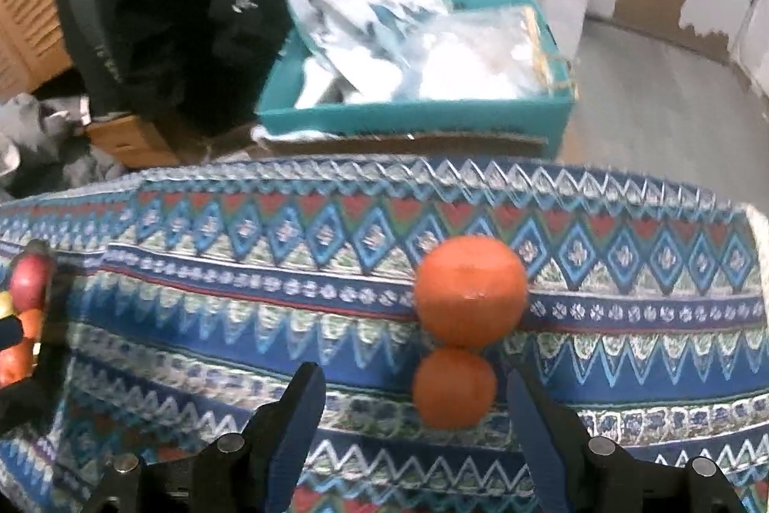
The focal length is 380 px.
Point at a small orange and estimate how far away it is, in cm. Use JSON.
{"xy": [455, 388], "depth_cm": 18.7}
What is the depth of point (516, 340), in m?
0.235
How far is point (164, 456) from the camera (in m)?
0.205
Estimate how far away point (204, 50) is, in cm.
46.1
